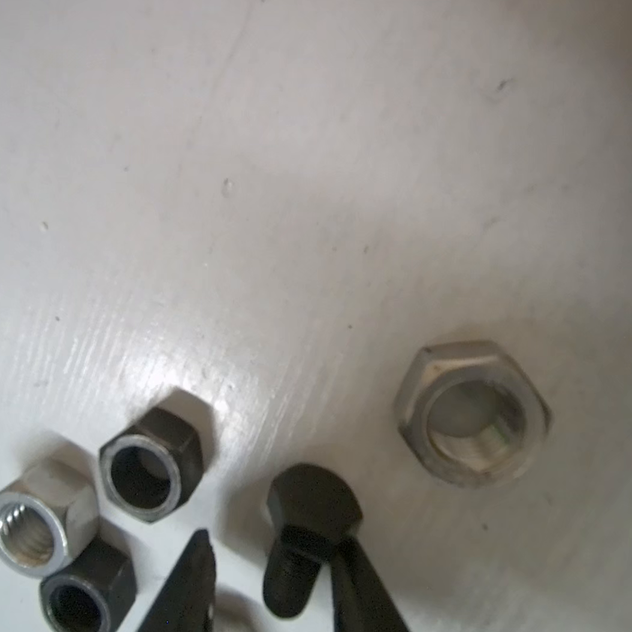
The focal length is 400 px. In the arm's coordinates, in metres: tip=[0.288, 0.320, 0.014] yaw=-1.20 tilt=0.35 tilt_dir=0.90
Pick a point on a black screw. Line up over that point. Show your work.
Black screw: at (312, 510)
Going straight down, the gripper lands at: (269, 552)
Offset right in the picture ≈ 0.010 m
Offset up in the picture ≈ 0.013 m
Picture right, in the arm's axes = (cos(yaw), sin(yaw)) = (cos(-1.20), sin(-1.20)) = (0.362, -0.932)
Picture up, in the arm's axes = (-sin(yaw), cos(yaw)) = (0.932, 0.362)
Move = offset right * picture right + offset up * picture up = 0.010 * (0.362, -0.932) + 0.013 * (0.932, 0.362) = (0.016, -0.005) m
Goal = tip + move = (0.288, 0.320) + (0.016, -0.005) = (0.304, 0.315) m
Length of the move = sqrt(0.016^2 + (-0.005)^2) = 0.017 m
Lined up to begin with (within 0.02 m)? 0.017 < 0.02, so yes
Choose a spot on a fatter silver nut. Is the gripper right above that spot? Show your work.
Fatter silver nut: at (471, 414)
Going straight down, the gripper lands at: (269, 552)
Offset right in the picture ≈ 0.042 m
Offset up in the picture ≈ 0.035 m
Picture right, in the arm's axes = (cos(yaw), sin(yaw)) = (cos(-1.20), sin(-1.20)) = (0.362, -0.932)
Picture up, in the arm's axes = (-sin(yaw), cos(yaw)) = (0.932, 0.362)
Move = offset right * picture right + offset up * picture up = 0.042 * (0.362, -0.932) + 0.035 * (0.932, 0.362) = (0.048, -0.026) m
Goal = tip + move = (0.288, 0.320) + (0.048, -0.026) = (0.336, 0.294) m
Length of the move = sqrt(0.048^2 + (-0.026)^2) = 0.055 m
Lined up (within 0.02 m)? 0.055 >= 0.02, so no
